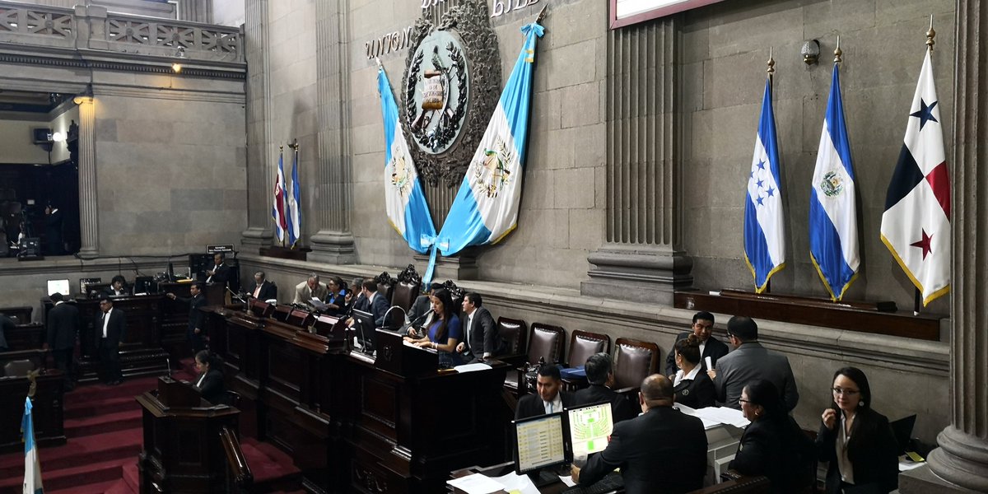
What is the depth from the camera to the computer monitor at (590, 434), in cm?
451.2
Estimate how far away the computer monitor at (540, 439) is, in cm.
428.5
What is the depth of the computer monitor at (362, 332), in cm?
709.4
